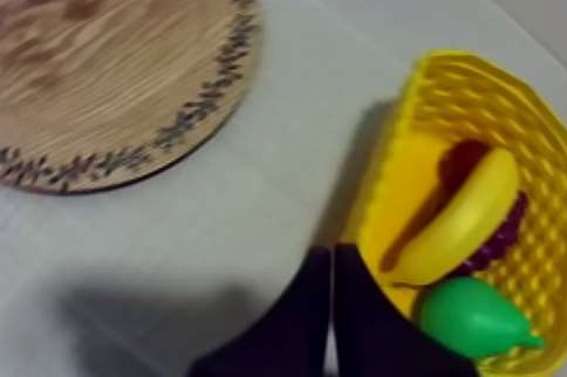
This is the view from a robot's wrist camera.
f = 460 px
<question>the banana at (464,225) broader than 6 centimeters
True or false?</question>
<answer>False.</answer>
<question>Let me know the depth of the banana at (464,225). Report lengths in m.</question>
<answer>0.300 meters.</answer>
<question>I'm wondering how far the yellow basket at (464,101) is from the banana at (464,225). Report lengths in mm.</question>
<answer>112 millimeters.</answer>
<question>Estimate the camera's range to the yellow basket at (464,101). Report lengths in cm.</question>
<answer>36.2 centimeters.</answer>
